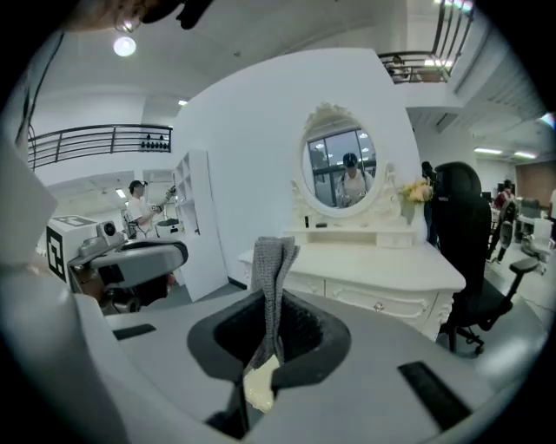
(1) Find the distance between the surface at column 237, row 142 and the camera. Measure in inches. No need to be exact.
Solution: about 45 in
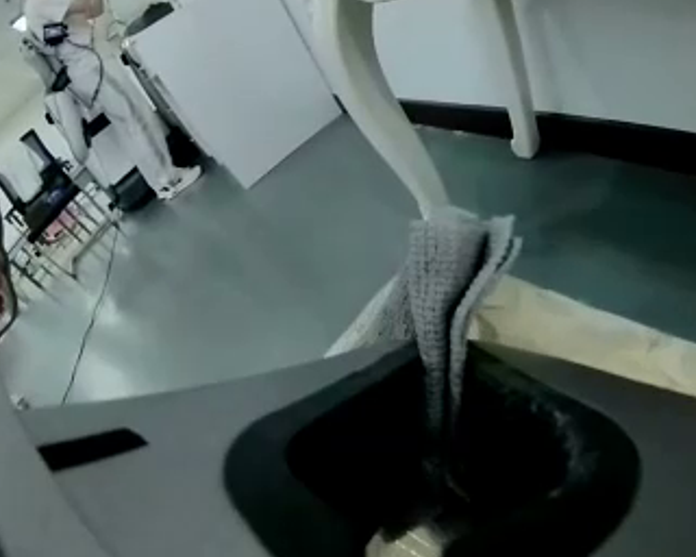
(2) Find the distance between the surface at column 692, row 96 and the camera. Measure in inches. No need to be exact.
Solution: about 12 in
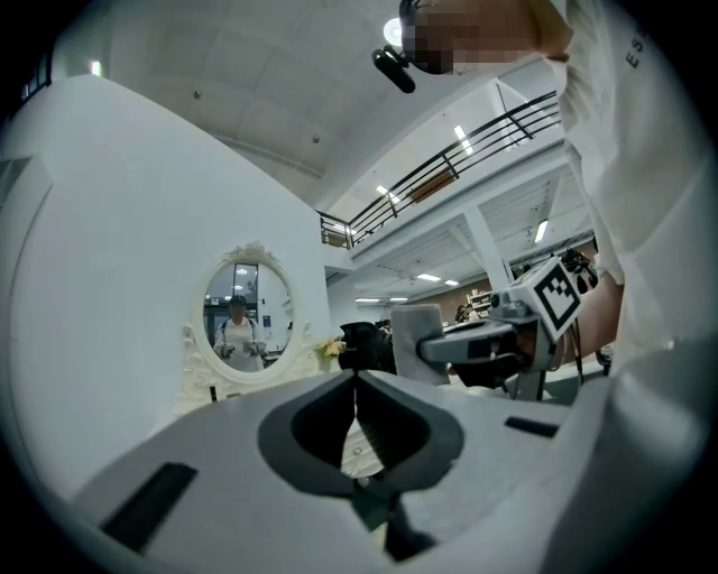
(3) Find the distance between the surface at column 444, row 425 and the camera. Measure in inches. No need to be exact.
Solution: about 2 in
